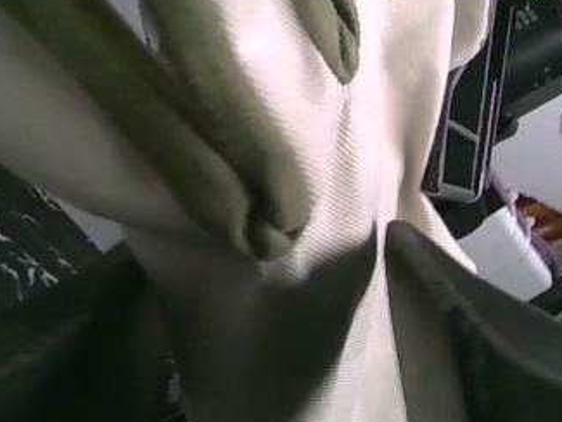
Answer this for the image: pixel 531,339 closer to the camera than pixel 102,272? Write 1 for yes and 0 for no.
1

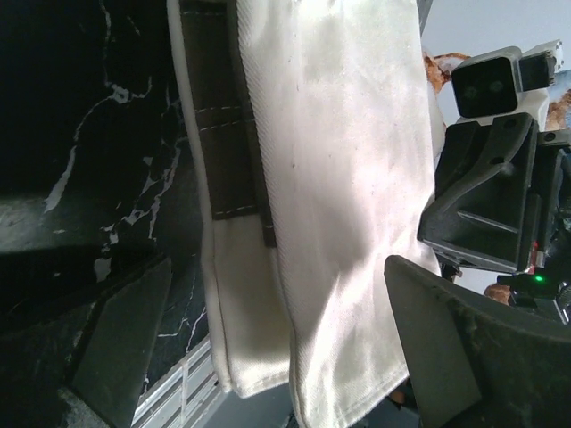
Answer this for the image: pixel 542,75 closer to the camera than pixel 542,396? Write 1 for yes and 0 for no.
0

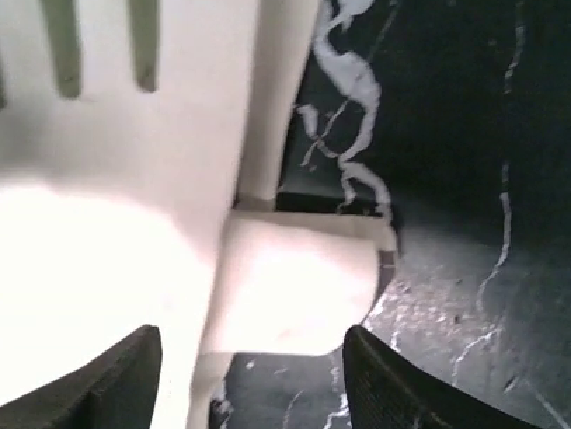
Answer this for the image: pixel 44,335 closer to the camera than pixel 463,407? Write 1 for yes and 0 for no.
0

